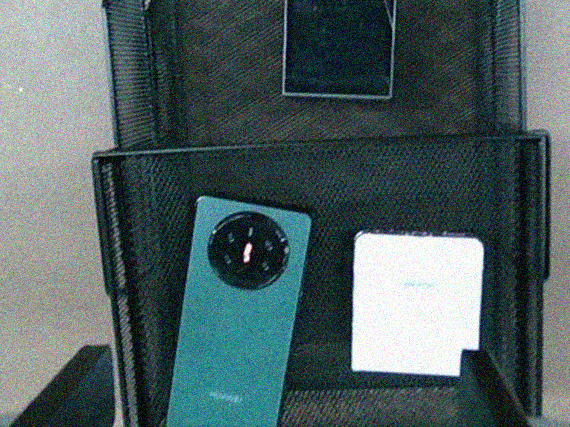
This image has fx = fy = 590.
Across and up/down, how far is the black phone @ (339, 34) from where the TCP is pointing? right 0.019 m and up 0.109 m
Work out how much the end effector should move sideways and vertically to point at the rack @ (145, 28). left 0.113 m and up 0.114 m
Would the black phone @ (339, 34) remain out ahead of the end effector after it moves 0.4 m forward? no
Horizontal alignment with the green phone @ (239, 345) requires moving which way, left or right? left
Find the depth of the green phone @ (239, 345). 0.356 m
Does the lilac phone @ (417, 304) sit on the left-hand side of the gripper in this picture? no
